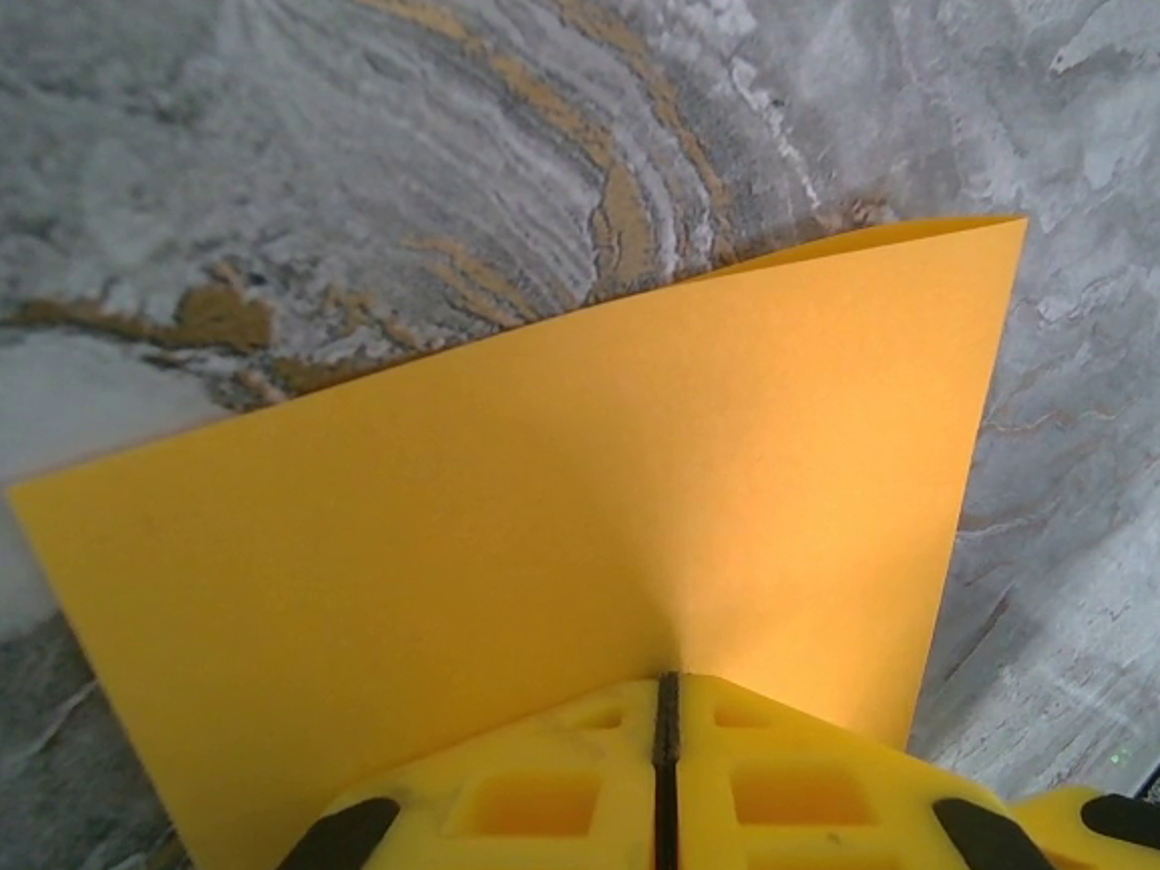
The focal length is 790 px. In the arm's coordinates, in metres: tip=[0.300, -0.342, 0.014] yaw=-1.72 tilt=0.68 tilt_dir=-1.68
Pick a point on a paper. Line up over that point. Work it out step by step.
Paper: pixel (704, 477)
Spot straight below the gripper: (658, 714)
Offset right in the picture ~ 0.004 m
Offset up in the picture ~ 0.032 m
Picture right, in the arm's axes = (cos(yaw), sin(yaw)) = (cos(-1.72), sin(-1.72)) = (-0.149, -0.989)
Picture up, in the arm's axes = (-sin(yaw), cos(yaw)) = (0.989, -0.149)
Move = offset right * picture right + offset up * picture up = 0.004 * (-0.149, -0.989) + 0.032 * (0.989, -0.149) = (0.031, -0.009) m
Goal = tip + move = (0.300, -0.342) + (0.031, -0.009) = (0.331, -0.351) m
Distance to move = sqrt(0.031**2 + (-0.009)**2) = 0.032 m
Already lined up (within 0.02 m)? 0.032 >= 0.02, so no
